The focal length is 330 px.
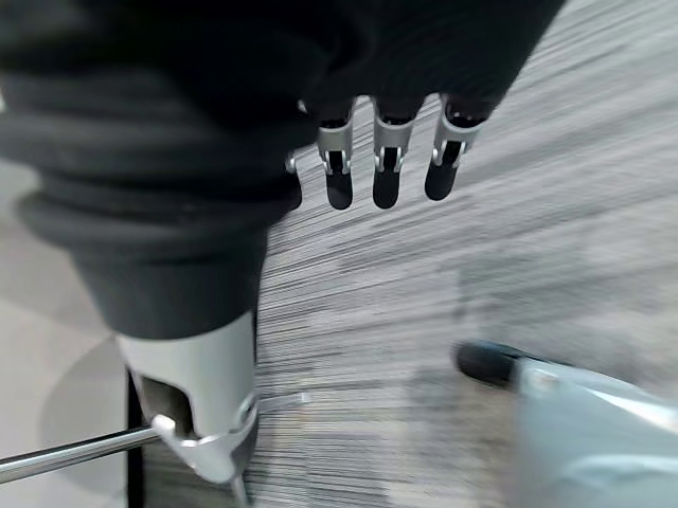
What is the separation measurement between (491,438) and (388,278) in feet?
0.995

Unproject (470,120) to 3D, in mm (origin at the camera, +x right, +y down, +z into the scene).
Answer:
(56, -57, 129)

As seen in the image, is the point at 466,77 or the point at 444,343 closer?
the point at 466,77

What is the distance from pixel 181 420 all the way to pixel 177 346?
24 millimetres

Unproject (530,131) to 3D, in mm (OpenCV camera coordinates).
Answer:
(337, -226, 549)

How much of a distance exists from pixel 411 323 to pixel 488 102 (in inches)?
21.40

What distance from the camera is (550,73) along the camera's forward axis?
0.545m

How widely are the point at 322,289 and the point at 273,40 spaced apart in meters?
0.664

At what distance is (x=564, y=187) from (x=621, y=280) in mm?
157

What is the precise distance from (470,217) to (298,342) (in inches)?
16.65

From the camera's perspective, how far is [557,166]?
0.524m

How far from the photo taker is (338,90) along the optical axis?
2.62 inches

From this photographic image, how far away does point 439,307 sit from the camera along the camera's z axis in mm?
584

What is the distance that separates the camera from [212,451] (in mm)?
91

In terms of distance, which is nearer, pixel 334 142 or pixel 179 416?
pixel 179 416

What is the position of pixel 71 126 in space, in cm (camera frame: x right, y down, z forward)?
(-3.6, -2.1, 4.8)

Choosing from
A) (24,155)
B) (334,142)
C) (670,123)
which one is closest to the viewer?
(24,155)

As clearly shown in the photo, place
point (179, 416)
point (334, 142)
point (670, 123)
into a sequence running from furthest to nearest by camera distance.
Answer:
1. point (670, 123)
2. point (334, 142)
3. point (179, 416)

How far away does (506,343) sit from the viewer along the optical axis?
1.726 ft

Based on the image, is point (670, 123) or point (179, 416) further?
point (670, 123)

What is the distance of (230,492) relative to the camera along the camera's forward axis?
0.774 m

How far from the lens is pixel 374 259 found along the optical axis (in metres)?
0.656

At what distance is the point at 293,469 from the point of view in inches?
27.18
